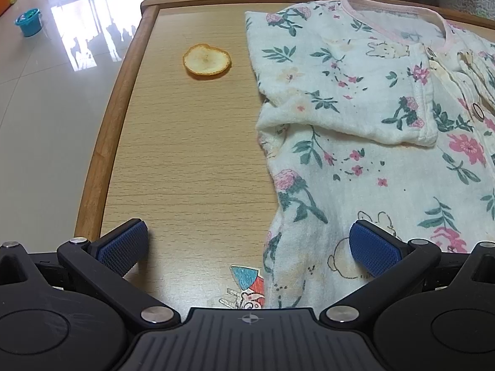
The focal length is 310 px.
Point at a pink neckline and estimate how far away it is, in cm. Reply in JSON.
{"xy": [437, 18], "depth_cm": 28.5}
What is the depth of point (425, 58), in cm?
21.0
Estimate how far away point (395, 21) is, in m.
0.289
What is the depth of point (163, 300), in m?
0.133
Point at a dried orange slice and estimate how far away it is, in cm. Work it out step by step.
Pixel: (206, 60)
Edges: (182, 59), (231, 61)
Size in pixels = √((231 - 182)² + (61 - 59)²) = 49 px
Physical size ≈ 3.8 cm
Distance from the camera = focal length · physical size / size in pixels = 310 · 3.8 / 49 = 24.0 cm
